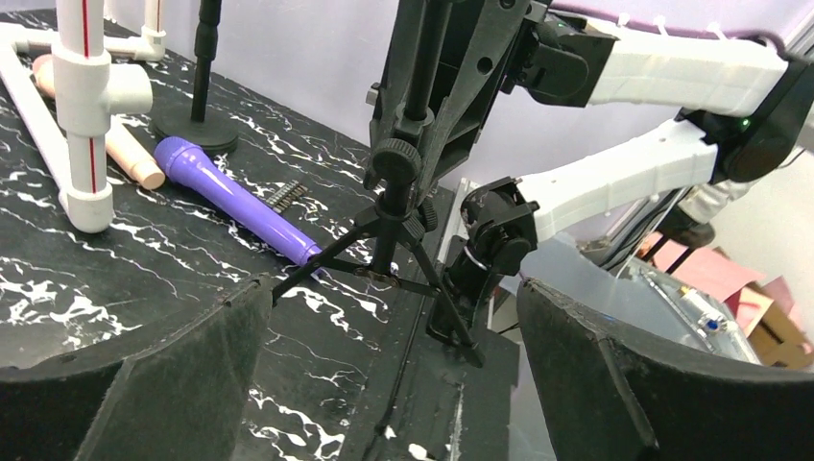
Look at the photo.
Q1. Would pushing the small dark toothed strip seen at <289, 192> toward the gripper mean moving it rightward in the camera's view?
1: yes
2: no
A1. 1

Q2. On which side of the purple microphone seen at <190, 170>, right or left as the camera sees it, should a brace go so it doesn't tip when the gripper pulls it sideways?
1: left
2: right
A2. 2

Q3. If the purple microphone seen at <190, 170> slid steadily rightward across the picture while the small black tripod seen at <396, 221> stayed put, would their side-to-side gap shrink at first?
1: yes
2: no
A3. 1

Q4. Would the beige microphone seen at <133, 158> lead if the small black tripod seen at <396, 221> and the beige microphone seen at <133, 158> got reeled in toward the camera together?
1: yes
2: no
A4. 2

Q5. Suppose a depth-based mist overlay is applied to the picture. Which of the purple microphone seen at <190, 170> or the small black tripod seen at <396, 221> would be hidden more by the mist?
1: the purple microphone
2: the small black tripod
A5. 1

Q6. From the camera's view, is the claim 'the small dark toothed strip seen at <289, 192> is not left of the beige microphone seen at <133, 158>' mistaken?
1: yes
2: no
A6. 2

